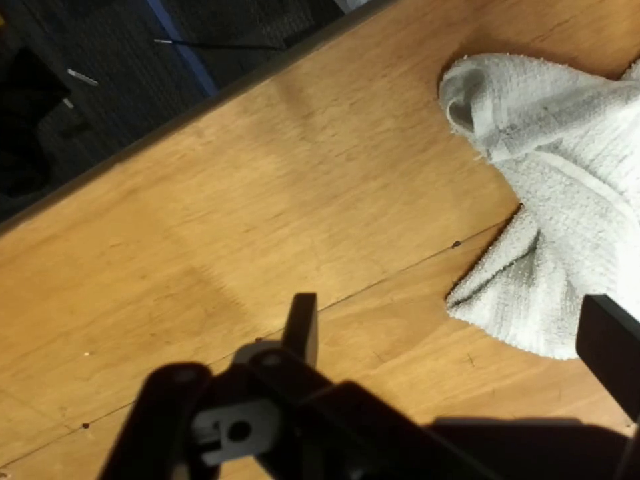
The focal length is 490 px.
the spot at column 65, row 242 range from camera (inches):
11.0
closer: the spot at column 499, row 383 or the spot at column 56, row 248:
spot at column 56, row 248
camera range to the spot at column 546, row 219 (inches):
10.3
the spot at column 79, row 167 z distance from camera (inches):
51.7
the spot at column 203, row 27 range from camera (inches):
45.0
